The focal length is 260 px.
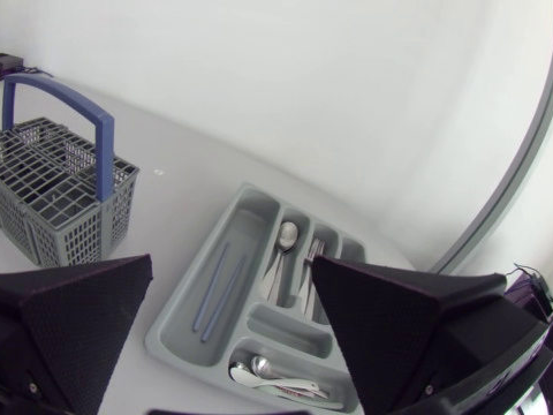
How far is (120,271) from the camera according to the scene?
0.229 ft

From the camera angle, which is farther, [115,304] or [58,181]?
[58,181]

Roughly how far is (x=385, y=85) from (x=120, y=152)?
0.69m

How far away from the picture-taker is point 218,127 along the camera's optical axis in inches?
28.82

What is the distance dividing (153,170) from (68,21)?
29.21 inches

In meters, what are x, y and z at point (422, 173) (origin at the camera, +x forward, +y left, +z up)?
(0.743, -0.471, 0.100)

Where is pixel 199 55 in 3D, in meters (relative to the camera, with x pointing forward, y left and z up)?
(0.619, 0.200, 0.422)

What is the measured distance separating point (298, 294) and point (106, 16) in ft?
3.08

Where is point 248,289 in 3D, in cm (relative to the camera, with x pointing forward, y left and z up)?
(33.5, 3.5, -11.0)

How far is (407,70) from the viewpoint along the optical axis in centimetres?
59.0

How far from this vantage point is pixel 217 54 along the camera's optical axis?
0.62 metres

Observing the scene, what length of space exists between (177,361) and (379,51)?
0.77 m

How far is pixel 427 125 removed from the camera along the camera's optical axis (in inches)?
26.04

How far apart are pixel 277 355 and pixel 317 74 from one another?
642 mm

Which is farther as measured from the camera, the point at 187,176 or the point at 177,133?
the point at 177,133

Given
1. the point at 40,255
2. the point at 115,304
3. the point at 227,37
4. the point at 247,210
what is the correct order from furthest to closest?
the point at 227,37 > the point at 247,210 > the point at 40,255 > the point at 115,304

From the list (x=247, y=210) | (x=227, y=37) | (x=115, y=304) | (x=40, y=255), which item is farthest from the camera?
(x=227, y=37)

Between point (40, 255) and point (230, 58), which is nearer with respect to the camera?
point (40, 255)

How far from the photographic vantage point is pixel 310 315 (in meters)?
0.39

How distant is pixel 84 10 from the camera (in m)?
0.51

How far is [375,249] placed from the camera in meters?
0.66

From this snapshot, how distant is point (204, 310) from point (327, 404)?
0.21 metres

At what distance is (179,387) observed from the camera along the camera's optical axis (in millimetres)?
224
